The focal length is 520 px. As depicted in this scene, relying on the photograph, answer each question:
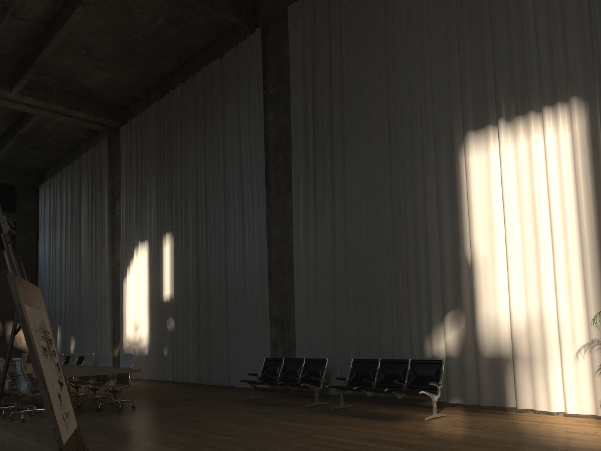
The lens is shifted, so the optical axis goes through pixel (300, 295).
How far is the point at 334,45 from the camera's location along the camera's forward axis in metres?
10.6

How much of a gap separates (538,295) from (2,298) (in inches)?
917

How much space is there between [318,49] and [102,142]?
11.2 m

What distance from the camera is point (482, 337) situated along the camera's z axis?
799cm

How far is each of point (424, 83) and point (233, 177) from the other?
5581 millimetres

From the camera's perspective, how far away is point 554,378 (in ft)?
23.8

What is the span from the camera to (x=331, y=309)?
10.3 metres

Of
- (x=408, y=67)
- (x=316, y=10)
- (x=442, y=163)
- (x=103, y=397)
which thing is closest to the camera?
(x=442, y=163)

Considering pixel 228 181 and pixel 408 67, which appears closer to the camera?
pixel 408 67

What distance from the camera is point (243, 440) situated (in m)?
6.25

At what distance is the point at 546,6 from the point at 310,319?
6683mm

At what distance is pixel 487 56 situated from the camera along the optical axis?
8.14m

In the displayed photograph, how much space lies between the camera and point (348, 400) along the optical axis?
9780 mm

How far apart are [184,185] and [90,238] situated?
6.70 meters

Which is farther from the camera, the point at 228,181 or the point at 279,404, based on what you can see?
the point at 228,181

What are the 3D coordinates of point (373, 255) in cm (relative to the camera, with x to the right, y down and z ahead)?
(137, -74, 966)

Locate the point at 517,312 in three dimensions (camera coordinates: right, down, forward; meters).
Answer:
(3.21, 0.26, 7.62)

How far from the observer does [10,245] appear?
2561 mm

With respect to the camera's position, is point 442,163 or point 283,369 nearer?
point 442,163

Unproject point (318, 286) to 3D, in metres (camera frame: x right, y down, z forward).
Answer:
(0.37, -0.17, 10.67)

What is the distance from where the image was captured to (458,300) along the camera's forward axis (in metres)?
8.33

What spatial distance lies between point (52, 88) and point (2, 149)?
17.1 feet

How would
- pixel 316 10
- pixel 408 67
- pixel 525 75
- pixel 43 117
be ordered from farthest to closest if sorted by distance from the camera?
1. pixel 43 117
2. pixel 316 10
3. pixel 408 67
4. pixel 525 75
